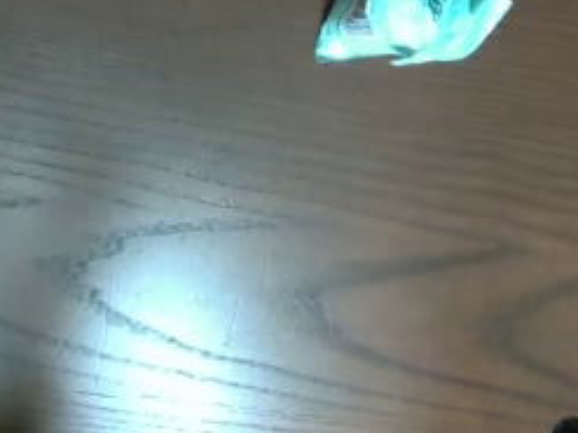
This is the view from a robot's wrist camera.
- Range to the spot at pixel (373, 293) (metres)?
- 0.371 metres
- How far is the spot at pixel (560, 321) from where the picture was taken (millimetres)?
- 391 millimetres
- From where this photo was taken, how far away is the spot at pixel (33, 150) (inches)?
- 12.6 inches
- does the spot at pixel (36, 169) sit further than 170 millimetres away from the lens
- yes
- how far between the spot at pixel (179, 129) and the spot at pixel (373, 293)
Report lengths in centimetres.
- 12.2 centimetres
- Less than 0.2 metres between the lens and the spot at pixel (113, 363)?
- no
